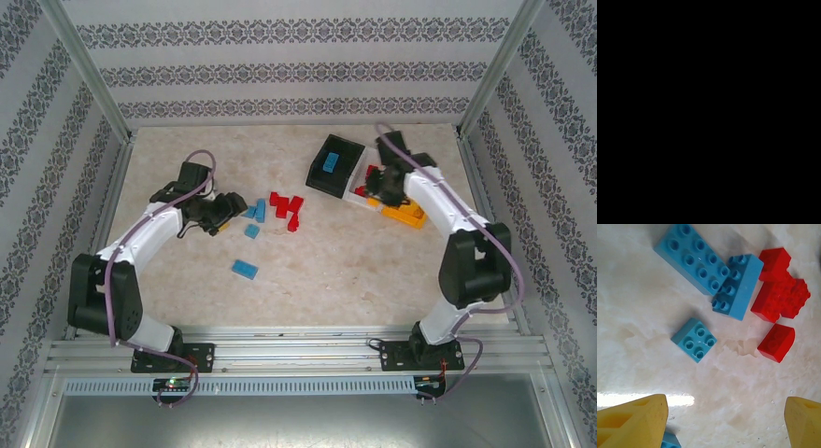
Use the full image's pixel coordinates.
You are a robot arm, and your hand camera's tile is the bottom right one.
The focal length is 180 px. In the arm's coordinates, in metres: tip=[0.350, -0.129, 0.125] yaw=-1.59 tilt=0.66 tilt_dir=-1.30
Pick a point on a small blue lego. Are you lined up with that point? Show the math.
Small blue lego: at (694, 340)
Spot straight below the gripper: (658, 347)
Offset right in the image ≈ 0.029 m
Offset up in the image ≈ 0.008 m
Image right, in the arm's axes = (cos(yaw), sin(yaw)) = (cos(-1.59), sin(-1.59)) = (-0.019, -1.000)
Image up, in the arm's axes = (-sin(yaw), cos(yaw)) = (1.000, -0.019)
Move = offset right * image right + offset up * image up = 0.029 * (-0.019, -1.000) + 0.008 * (1.000, -0.019) = (0.007, -0.029) m
New position = tip + move = (0.350, -0.129) + (0.007, -0.029) = (0.357, -0.158) m
Distance to move = sqrt(0.007^2 + (-0.029)^2) = 0.030 m
Lined up (within 0.02 m)? 0.030 >= 0.02, so no
